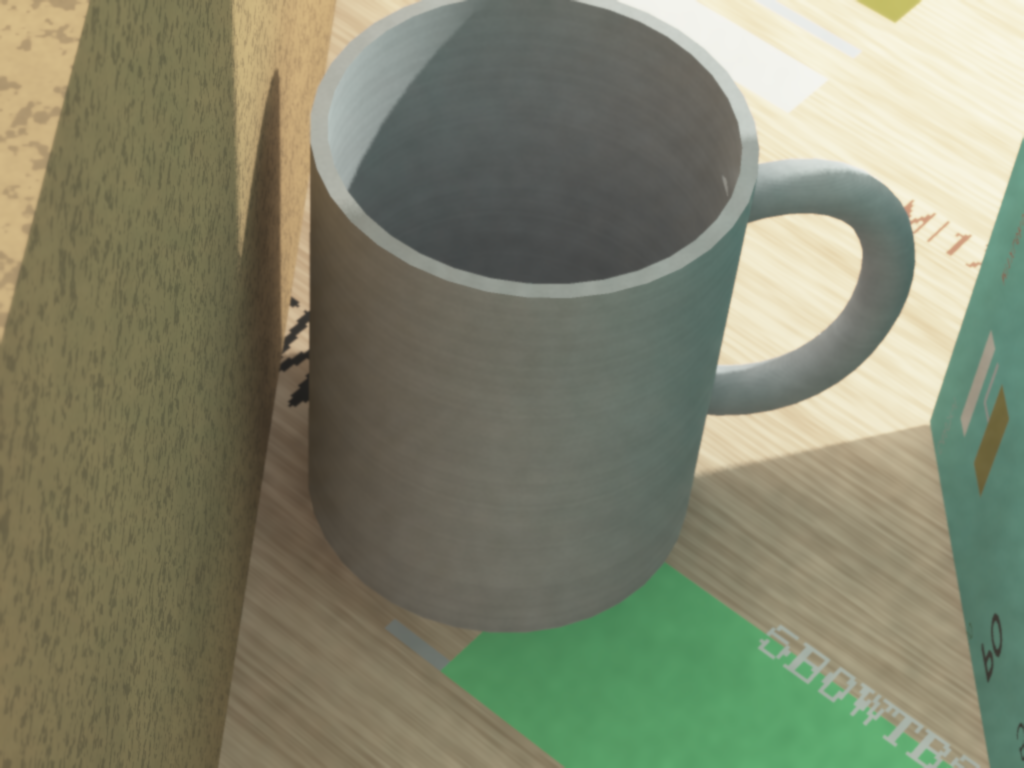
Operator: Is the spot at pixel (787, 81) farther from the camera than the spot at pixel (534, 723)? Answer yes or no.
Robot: Yes.
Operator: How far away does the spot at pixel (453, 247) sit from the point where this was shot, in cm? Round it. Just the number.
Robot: 46
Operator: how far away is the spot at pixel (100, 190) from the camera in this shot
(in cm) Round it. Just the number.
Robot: 23
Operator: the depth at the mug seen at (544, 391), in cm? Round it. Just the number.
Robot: 39
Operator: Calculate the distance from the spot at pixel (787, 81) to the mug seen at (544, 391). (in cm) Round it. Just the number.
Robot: 19
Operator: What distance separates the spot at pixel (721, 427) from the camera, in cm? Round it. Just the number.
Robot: 48
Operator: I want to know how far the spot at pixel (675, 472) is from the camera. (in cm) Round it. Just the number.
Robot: 43
